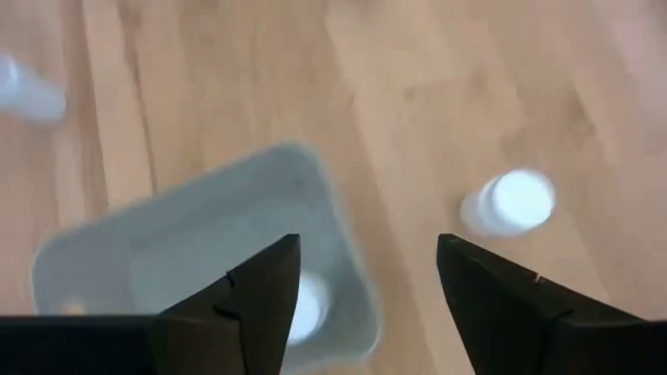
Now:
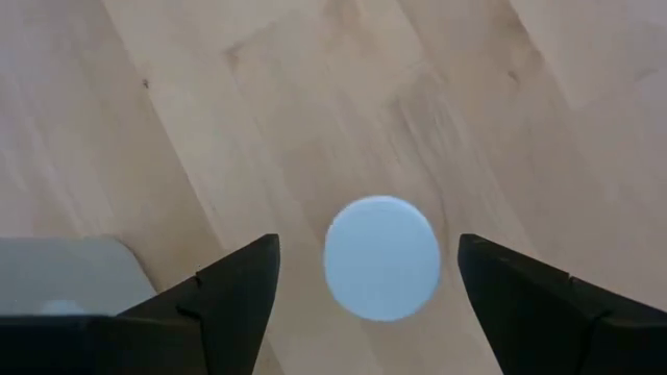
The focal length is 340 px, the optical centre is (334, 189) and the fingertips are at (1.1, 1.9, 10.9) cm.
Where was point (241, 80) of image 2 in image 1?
[411, 111]
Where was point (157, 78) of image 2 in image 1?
[362, 98]
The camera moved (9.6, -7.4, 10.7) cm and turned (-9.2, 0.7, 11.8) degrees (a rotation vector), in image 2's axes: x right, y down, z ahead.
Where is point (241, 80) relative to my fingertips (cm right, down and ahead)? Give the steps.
Match in image 1: (411, 111)
Lens distortion: small
Without the rotation = (411, 111) rotated by (9.2, -0.7, -11.8) degrees = (387, 37)
Disparity in x = 387 - 241 = 146 px
Pixels from centre = 387 - 334 = 53 px
Depth = (focal length × move right - pixels from centre × move ahead) / disparity = (340 × 9.6 - 53 × 10.7) / 146 = (3264 - 567.1) / 146 = 2696.9 / 146 = 18.5 cm
Right of the camera = (x - centre x) × depth / focal length = (241 - 334) × 18.5 / 340 = -5.1 cm
Down from the camera = (y - centre y) × depth / focal length = (80 - 189) × 18.5 / 340 = -5.9 cm
Offset = (right, down, depth) - fingertips = (-5.1, -5.9, 18.5) - (1.1, 1.9, 10.9) = (-6.2, -7.8, 7.6) cm
Between the fingers? no
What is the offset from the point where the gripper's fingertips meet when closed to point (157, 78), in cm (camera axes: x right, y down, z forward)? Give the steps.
Match in image 1: (362, 98)
Lens distortion: small
Without the rotation = (362, 98) rotated by (9.2, -0.7, -11.8) degrees = (333, 33)
Disparity in x = 333 - 157 = 176 px
Pixels from centre = 333 - 334 = -1 px
Depth = (focal length × move right - pixels from centre × move ahead) / disparity = (340 × 9.6 - (-1) × 10.7) / 176 = (3264 - (-10.7)) / 176 = 3274.7 / 176 = 18.6 cm
Right of the camera = (x - centre x) × depth / focal length = (157 - 334) × 18.6 / 340 = -9.7 cm
Down from the camera = (y - centre y) × depth / focal length = (78 - 189) × 18.6 / 340 = -6.1 cm
Offset = (right, down, depth) - fingertips = (-9.7, -6.1, 18.6) - (1.1, 1.9, 10.9) = (-10.8, -8.0, 7.7) cm
Between the fingers? no
